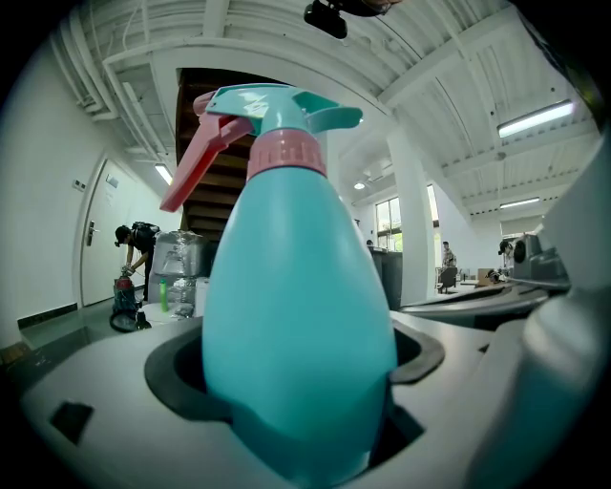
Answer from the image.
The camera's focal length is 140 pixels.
- What's the camera depth reading for point <187, 234>? Answer in feet. Roughly is fine. Just the number.
= 4
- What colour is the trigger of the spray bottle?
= The trigger is pink.
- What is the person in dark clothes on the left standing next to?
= A white door
- Are the camera and the teal spray bottle seen at <296, 314> less than 0.21ft apart? Write 1 for yes and 0 for no.
= 1
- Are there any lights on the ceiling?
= Yes, there are
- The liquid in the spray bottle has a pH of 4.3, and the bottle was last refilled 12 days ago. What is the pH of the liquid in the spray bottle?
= 4.3
